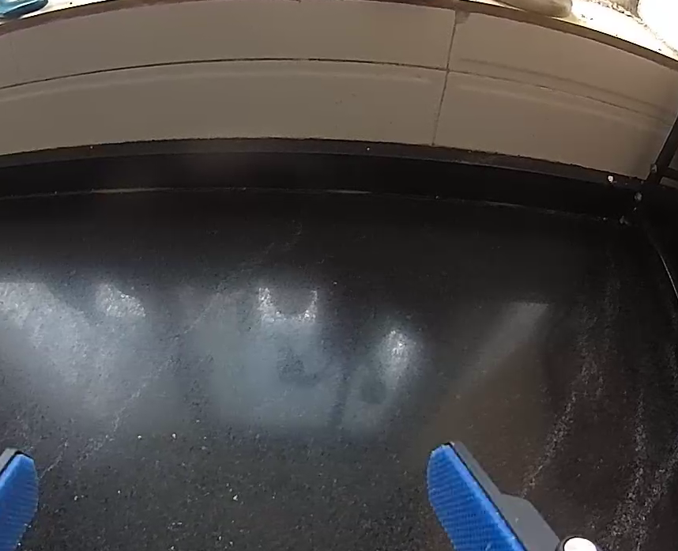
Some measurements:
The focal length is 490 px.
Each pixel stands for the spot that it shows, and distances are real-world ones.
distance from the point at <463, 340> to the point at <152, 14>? 31.2 cm
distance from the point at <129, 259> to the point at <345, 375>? 18.6 cm
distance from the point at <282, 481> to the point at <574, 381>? 21.5 cm
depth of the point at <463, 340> 32.8 cm
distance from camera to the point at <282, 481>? 25.8 cm
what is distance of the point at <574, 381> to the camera 31.5 cm
